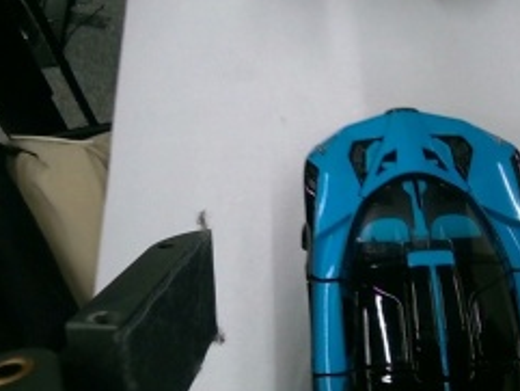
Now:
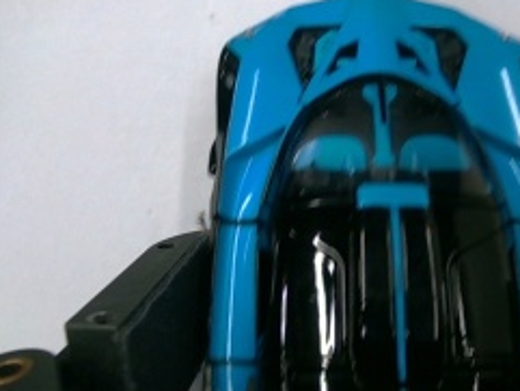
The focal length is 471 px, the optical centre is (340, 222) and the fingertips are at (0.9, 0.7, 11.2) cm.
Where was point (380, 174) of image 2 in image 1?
[420, 243]
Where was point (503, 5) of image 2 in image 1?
[494, 99]
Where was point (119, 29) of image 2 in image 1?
[218, 132]
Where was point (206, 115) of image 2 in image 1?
[285, 193]
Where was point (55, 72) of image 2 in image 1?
[176, 165]
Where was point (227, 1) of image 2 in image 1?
[294, 108]
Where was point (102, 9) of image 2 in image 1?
[205, 119]
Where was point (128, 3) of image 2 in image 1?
[223, 113]
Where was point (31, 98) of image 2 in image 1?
[161, 184]
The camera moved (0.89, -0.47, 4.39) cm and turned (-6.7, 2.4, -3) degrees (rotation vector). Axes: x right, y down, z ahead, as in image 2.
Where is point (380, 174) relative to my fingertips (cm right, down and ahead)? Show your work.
Match in image 1: (420, 243)
Lens distortion: too large to triangulate
Depth by eye ≈ 7.7 cm
Right of the camera = (x - centre x) * depth / focal length = (380 - 340) * 7.7 / 471 = 0.7 cm
Down from the camera = (y - centre y) * depth / focal length = (174 - 222) * 7.7 / 471 = -0.8 cm
From the fingertips = (right, down, depth) - fingertips = (0.7, -0.8, 7.7) - (0.9, 0.7, 11.2) = (-0.2, -1.5, -3.5) cm
Between the fingers? no
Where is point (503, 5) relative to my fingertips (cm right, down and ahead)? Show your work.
Match in image 1: (494, 99)
Lens distortion: small
With the camera's turn undone = (494, 99) rotated by (6.7, -2.4, 3) degrees = (486, 48)
Disparity in y = 48 - 5 = 43 px
Pixels from centre = 48 - 222 = -174 px
Depth = (focal length * move down - pixels from centre * move ahead) / disparity = (471 * (-0.47) - (-174) * 4.39) / 43 = (-221.37 - (-763.86)) / 43 = 542.49 / 43 = 12.6 cm
Right of the camera = (x - centre x) * depth / focal length = (503 - 340) * 12.6 / 471 = 4.4 cm
Down from the camera = (y - centre y) * depth / focal length = (5 - 222) * 12.6 / 471 = -5.8 cm
From the fingertips = (right, down, depth) - fingertips = (4.4, -5.8, 12.6) - (0.9, 0.7, 11.2) = (3.5, -6.5, 1.4) cm
Between the fingers? no
